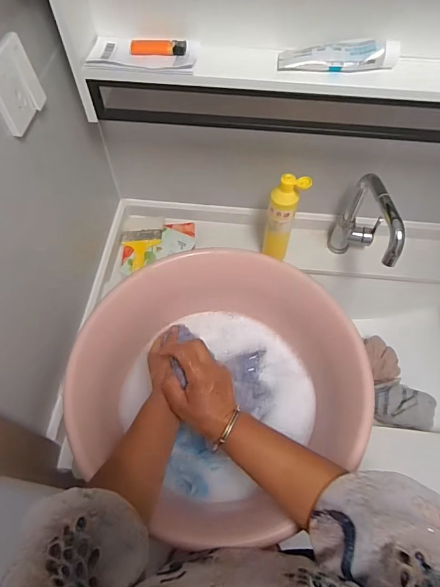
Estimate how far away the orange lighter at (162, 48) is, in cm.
57.7
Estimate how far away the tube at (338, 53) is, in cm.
54.0
